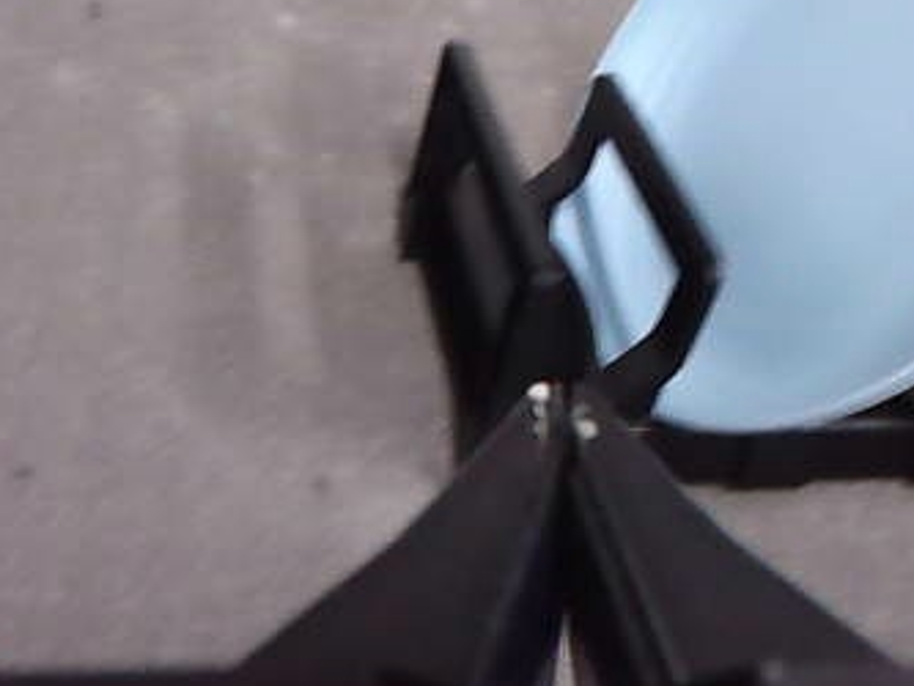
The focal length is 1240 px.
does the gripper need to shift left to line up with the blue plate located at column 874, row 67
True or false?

false

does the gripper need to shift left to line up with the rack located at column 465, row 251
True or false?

true

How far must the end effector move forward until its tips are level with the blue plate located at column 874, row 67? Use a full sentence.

Counting only the direction the gripper points, the blue plate located at column 874, row 67 is ahead of the jaw tips by 25.9 centimeters.

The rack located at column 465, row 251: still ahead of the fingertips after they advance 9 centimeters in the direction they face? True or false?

true

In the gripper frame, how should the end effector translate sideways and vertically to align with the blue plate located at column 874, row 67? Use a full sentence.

Aligning the claw with the blue plate located at column 874, row 67 in the gripper's frame takes 9.7 centimeters to the right and 3.1 centimeters down.

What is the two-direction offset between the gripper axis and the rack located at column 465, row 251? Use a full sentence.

The in-plane displacement from the gripper axis to the rack located at column 465, row 251 amounts to 2.9 centimeters to the left and 7.9 centimeters down.

